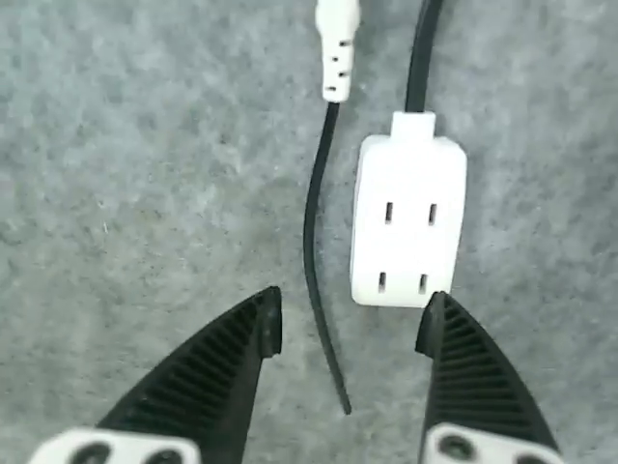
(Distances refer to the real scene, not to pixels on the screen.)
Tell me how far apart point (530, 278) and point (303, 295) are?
84mm

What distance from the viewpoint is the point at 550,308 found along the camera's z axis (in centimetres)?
16.8

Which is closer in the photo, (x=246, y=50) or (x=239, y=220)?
(x=246, y=50)

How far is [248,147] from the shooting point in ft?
0.461

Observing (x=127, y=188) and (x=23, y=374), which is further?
(x=23, y=374)

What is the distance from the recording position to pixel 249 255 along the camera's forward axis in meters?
0.160

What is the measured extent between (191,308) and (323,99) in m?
0.095

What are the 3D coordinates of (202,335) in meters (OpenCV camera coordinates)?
(-0.025, 0.026, 0.105)

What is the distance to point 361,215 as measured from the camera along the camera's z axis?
14.3 centimetres

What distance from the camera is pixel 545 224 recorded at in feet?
0.501

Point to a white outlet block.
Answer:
(408, 222)

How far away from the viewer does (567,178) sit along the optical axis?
0.475 feet

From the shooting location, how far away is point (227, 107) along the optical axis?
0.442 feet

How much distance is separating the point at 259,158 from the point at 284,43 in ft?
0.116

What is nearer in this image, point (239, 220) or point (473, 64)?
point (473, 64)

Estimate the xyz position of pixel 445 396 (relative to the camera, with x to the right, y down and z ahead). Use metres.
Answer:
(0.028, 0.034, 0.089)

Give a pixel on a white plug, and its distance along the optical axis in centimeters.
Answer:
(335, 48), 12.2 centimeters

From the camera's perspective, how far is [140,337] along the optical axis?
180mm

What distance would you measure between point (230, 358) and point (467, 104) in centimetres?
10.0
